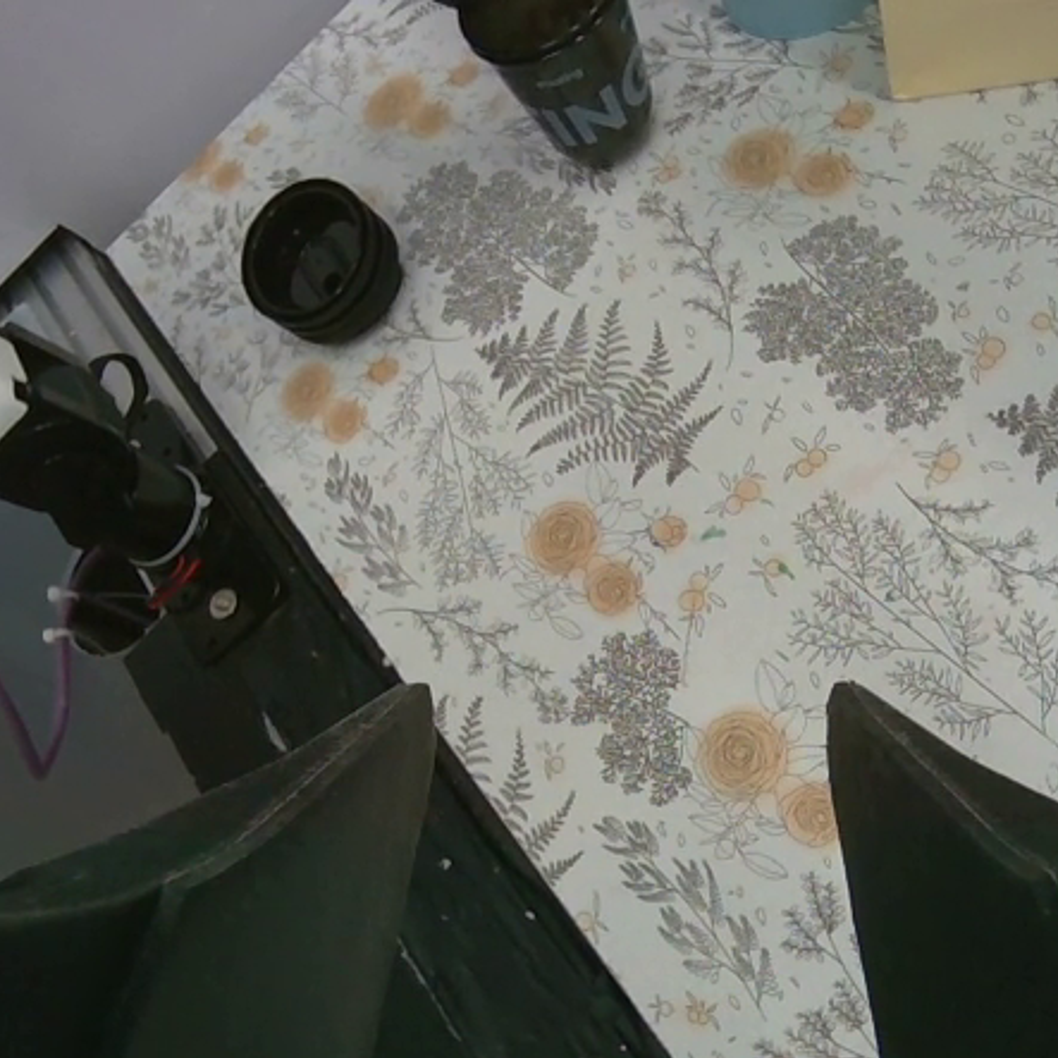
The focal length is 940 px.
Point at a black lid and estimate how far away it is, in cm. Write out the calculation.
Location: (318, 251)
Endpoints: (261, 211), (379, 319)
Span in pixels = √((379 - 261)² + (319 - 211)²) = 160 px
True span ≈ 9.5 cm
Distance from the camera = focal length · true span / span in pixels = 940 · 9.5 / 160 = 55.8 cm
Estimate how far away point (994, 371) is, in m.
0.435
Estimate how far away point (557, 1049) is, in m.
0.413
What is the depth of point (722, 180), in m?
0.522
